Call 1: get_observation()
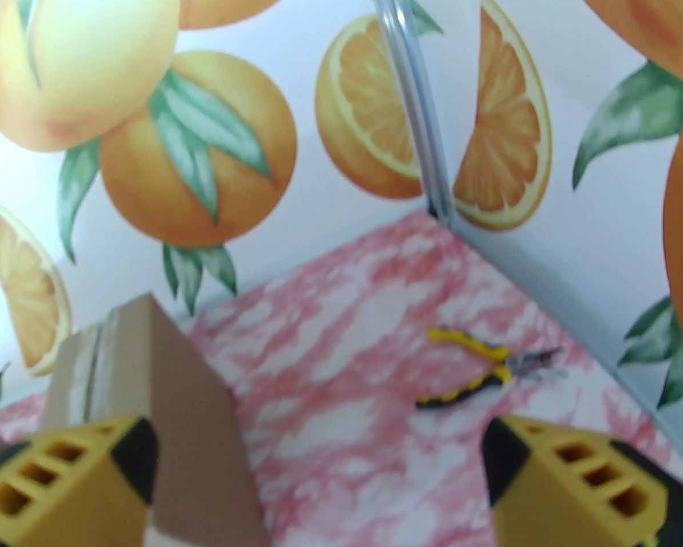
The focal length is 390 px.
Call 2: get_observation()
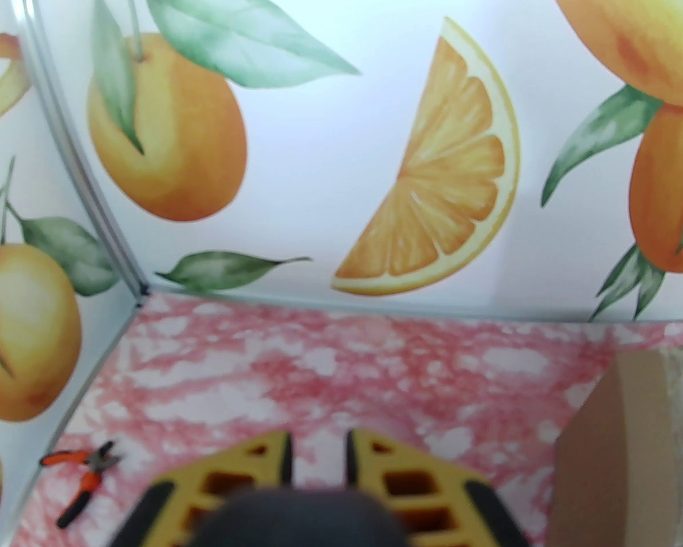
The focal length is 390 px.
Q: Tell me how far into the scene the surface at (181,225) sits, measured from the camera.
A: The camera is 53 centimeters from the surface at (181,225).
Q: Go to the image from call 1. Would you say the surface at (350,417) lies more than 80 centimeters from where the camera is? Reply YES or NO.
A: NO.
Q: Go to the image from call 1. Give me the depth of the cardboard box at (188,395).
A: The depth is 29 centimeters.
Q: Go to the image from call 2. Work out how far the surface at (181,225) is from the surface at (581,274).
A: Roughly 56 centimeters.
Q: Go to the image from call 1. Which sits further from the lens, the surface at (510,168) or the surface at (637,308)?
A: The surface at (510,168) is farther.
